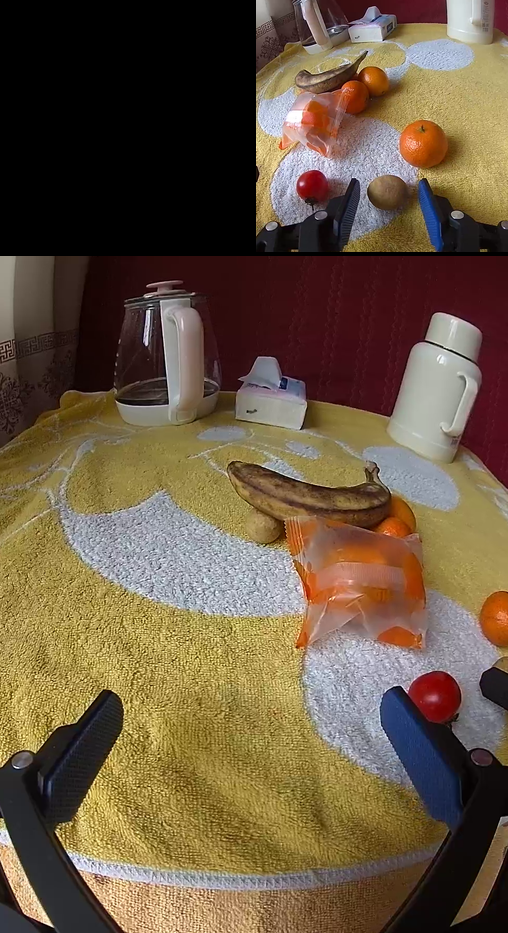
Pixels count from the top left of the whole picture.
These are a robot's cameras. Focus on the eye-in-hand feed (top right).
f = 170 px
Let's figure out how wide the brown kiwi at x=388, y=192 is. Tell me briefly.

Probably around 1.2 inches.

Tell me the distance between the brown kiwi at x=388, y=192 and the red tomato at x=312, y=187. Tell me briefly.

2.4 inches

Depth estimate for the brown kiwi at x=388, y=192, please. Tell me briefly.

4.4 inches.

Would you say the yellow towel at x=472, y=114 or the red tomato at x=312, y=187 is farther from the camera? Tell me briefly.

The yellow towel is the more distant one.

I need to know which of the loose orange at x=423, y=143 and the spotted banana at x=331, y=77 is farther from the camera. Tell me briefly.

The spotted banana lies farther out.

